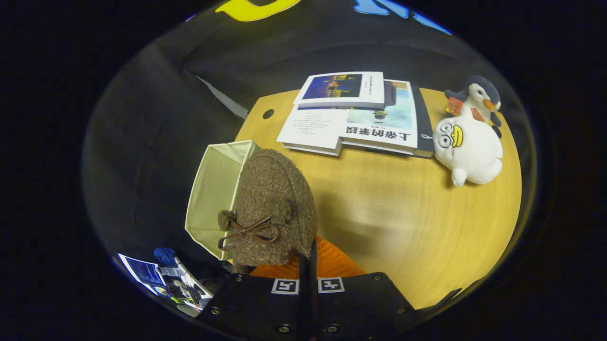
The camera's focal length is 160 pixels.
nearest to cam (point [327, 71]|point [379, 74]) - Point [379, 74].
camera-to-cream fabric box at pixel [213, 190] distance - 39 cm.
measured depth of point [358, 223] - 31 cm.
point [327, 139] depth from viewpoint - 34 cm.
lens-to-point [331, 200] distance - 36 cm.
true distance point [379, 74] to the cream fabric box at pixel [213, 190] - 61 cm.
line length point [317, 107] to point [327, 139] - 13 cm.
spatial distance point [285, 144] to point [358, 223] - 29 cm.
